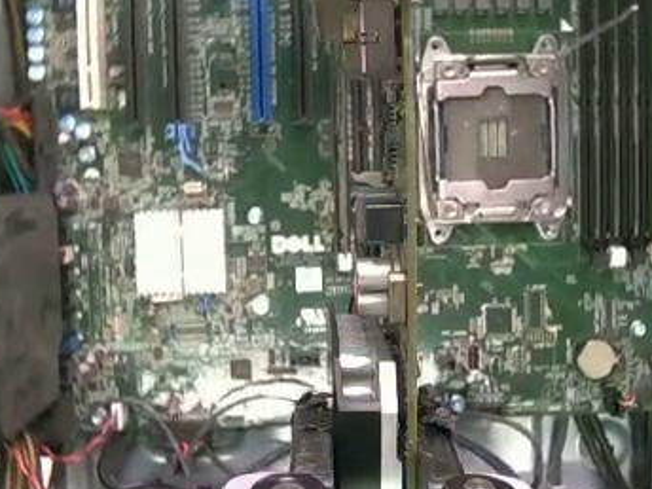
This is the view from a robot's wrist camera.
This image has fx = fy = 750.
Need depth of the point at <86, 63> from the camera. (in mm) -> About 352 mm
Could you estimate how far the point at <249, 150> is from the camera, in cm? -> About 37.2 cm
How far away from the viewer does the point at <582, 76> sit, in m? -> About 0.370 m
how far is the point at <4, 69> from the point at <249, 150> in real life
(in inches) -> About 4.9 in
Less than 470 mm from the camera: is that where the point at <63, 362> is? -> Yes
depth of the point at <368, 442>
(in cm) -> About 13.1 cm
